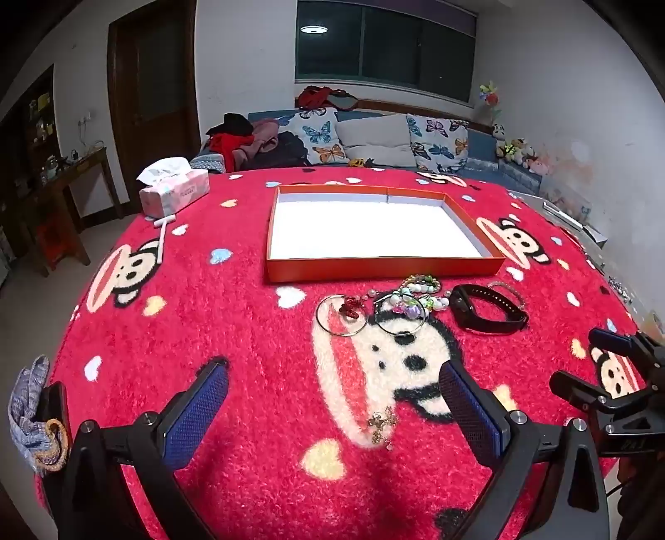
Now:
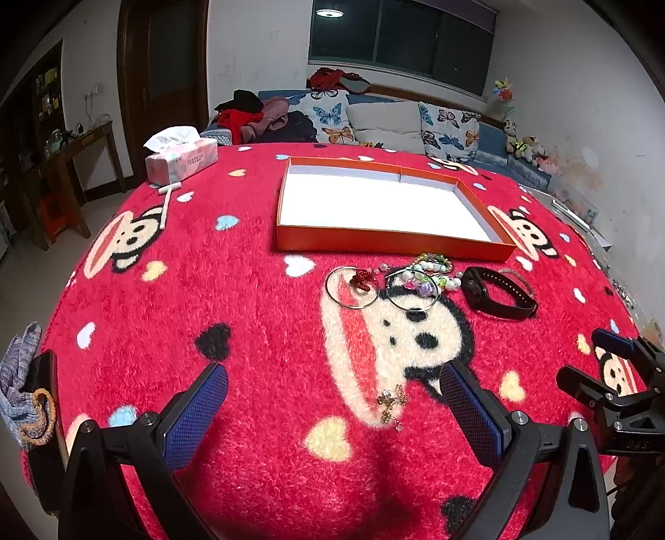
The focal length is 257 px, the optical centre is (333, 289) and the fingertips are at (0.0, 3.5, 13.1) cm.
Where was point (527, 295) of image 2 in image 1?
[517, 307]
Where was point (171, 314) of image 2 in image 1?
[172, 348]
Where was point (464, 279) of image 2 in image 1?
[453, 298]
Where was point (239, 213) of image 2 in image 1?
[232, 246]
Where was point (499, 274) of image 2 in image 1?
[488, 289]
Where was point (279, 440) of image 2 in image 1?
[278, 462]
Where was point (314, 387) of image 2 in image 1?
[309, 413]
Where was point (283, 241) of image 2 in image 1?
[274, 274]
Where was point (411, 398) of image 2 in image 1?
[401, 418]
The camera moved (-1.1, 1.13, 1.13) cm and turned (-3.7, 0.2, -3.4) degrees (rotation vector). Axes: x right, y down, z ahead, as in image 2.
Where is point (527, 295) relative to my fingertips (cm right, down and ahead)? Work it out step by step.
Match in image 1: (517, 307)
Lens distortion: too large to triangulate
Estimated depth ≈ 22.9 cm
Right of the camera ≈ 22.0 cm
Down from the camera ≈ 0.8 cm
Offset = (right, down, depth) − fingertips = (22.0, 0.8, 22.9) − (0.0, 3.5, 13.1) = (22.0, -2.7, 9.8) cm
If I closed now, would that point be between the fingertips? no
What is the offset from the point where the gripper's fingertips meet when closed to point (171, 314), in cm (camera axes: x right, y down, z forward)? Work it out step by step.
Match in image 1: (172, 348)
Lens distortion: too large to triangulate
Estimated depth ≈ 19.1 cm
Right of the camera ≈ -14.2 cm
Down from the camera ≈ 2.2 cm
Offset = (right, down, depth) − fingertips = (-14.2, 2.2, 19.1) − (0.0, 3.5, 13.1) = (-14.2, -1.3, 6.0) cm
If I closed now, would that point be between the fingertips? no
